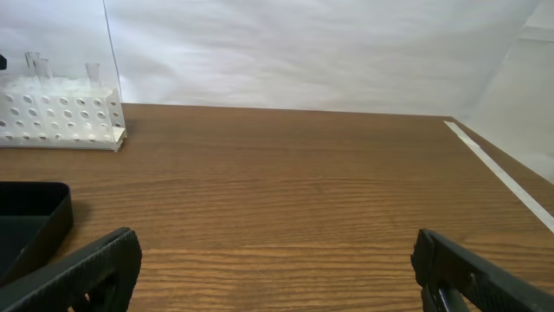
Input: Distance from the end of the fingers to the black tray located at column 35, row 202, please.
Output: approx. 32.7 centimetres
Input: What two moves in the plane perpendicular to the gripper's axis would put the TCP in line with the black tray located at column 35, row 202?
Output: left 26.0 centimetres, down 11.0 centimetres
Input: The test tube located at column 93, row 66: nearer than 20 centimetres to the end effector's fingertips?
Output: no
